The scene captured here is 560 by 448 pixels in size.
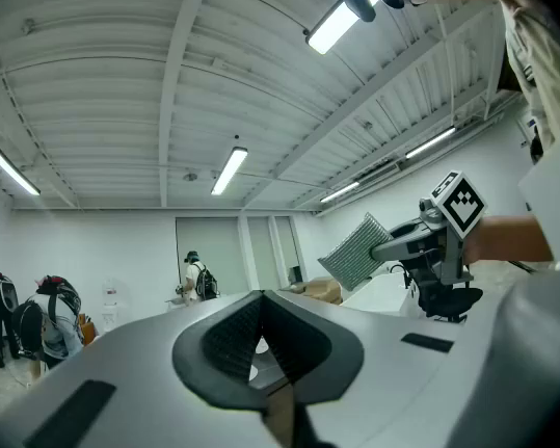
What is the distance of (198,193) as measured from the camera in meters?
2.959

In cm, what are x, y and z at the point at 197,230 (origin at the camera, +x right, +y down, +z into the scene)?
(-187.2, 16.4, 329.0)

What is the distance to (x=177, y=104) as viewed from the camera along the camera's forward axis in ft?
3.617

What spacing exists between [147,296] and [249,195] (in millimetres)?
3044

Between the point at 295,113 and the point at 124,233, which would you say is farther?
the point at 124,233

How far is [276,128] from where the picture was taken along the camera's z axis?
6.145 ft

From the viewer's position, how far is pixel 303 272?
469.0 centimetres

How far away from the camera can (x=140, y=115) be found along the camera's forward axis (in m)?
1.016

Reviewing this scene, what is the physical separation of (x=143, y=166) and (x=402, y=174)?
215.53 inches

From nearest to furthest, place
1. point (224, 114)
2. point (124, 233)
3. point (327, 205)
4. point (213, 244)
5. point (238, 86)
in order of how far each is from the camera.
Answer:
1. point (238, 86)
2. point (224, 114)
3. point (124, 233)
4. point (213, 244)
5. point (327, 205)

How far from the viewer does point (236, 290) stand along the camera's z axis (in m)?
3.422

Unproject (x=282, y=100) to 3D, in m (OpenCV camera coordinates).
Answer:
(0.060, -1.371, 1.456)

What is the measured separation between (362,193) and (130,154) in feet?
17.988

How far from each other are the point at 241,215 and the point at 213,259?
1331mm

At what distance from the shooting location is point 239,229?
12.873 ft

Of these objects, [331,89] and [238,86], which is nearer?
[238,86]

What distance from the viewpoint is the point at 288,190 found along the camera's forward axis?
396.6 cm

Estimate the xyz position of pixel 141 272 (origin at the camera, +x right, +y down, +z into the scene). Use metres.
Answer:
(-2.557, 0.984, 2.238)

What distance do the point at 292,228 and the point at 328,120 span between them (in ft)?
11.508

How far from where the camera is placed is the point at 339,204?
515.5 cm

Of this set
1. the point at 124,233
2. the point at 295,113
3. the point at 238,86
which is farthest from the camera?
the point at 124,233

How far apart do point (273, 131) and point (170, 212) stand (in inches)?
107.35

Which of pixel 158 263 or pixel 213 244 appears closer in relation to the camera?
pixel 158 263
